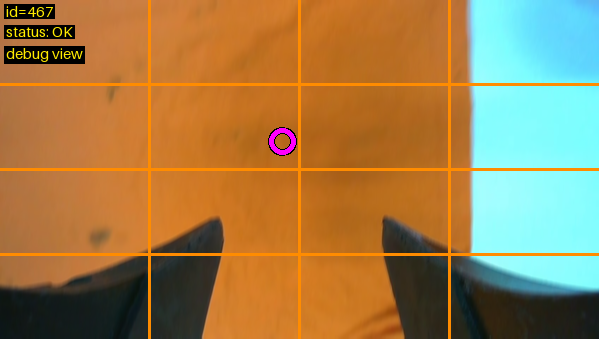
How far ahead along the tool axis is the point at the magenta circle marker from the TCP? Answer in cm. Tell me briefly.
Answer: 7.5 cm more.
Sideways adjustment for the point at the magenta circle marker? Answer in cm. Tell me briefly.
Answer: Maybe 1.3 cm to the left.
